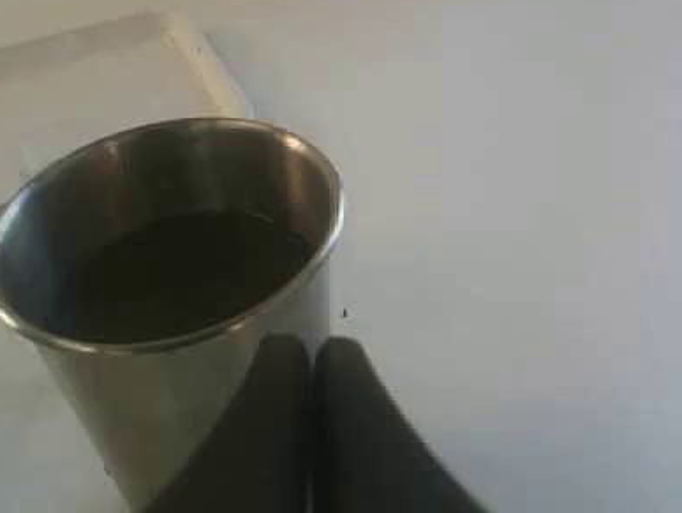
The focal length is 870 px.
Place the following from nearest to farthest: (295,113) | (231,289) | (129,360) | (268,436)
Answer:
(268,436) < (129,360) < (231,289) < (295,113)

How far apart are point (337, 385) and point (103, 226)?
165 mm

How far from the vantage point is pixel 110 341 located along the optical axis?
244 millimetres

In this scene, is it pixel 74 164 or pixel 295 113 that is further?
pixel 295 113

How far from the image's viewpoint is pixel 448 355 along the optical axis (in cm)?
33.8

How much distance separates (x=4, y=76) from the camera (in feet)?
1.776

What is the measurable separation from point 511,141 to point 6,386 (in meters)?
0.263

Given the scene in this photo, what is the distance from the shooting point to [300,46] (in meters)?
0.541

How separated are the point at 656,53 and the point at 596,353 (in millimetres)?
235

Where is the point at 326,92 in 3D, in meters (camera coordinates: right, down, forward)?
(-0.008, -0.094, 0.495)

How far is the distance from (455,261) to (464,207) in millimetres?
39

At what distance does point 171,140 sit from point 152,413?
0.290 feet

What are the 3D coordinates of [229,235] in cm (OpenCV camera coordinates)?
(-3.3, -0.6, 26.0)

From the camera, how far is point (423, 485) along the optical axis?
8.3cm

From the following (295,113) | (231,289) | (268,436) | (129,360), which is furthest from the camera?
(295,113)

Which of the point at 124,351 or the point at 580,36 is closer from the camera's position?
the point at 124,351

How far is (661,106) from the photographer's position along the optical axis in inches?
17.86

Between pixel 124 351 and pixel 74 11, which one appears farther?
pixel 74 11

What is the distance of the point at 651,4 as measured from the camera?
1.768ft

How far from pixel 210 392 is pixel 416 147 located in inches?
10.87

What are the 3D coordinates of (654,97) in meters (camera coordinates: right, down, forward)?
(0.164, -0.083, 0.460)

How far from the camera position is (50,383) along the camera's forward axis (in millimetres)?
345

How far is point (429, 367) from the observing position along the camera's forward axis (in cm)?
33.5
